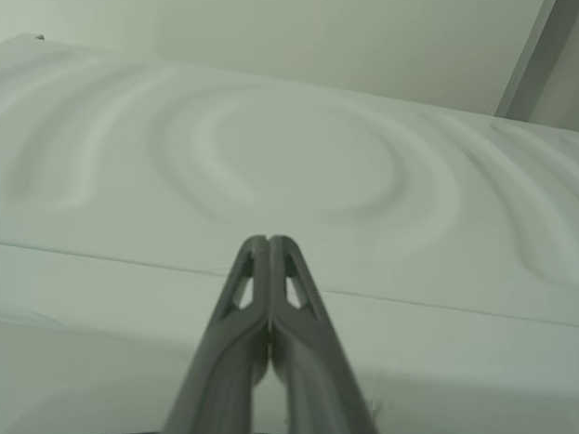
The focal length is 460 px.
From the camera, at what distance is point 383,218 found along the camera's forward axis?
352 mm

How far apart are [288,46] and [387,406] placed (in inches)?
26.46

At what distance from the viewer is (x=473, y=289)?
0.297 m

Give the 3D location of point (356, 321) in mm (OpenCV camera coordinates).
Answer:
(35, 55, 246)

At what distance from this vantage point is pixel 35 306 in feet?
0.688

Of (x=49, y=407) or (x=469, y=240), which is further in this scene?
(x=469, y=240)

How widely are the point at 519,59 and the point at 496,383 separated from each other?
0.734 m

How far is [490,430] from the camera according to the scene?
24.9 cm

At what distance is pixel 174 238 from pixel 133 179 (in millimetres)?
76

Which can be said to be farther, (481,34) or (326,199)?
(481,34)

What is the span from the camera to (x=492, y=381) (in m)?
0.234

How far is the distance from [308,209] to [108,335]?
0.172 m

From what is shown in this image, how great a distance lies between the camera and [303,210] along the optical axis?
0.333 meters

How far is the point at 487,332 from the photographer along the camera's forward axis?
0.869 feet

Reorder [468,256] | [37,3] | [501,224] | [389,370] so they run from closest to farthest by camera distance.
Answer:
[389,370] → [468,256] → [501,224] → [37,3]

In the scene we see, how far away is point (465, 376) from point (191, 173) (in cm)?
23.1

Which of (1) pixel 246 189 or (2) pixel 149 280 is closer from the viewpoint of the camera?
(2) pixel 149 280

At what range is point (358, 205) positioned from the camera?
1.172 ft

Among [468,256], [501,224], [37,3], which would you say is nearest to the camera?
[468,256]

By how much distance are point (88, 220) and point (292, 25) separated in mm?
603

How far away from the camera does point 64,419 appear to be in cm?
24.5

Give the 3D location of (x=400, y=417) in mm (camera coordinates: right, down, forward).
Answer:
(58, 106, 242)

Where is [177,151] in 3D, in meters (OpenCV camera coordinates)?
(-0.093, -0.055, 0.375)
